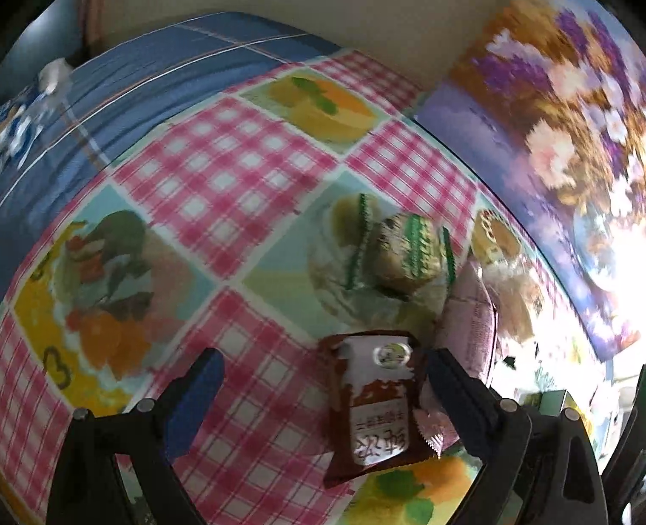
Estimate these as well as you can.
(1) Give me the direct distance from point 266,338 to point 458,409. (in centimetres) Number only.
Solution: 9.7
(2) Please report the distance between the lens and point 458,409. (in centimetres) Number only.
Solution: 7.4
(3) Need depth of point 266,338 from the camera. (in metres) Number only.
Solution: 0.130
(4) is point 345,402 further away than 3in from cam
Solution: yep
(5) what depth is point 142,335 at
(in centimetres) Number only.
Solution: 10.8
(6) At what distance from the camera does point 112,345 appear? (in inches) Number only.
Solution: 3.9
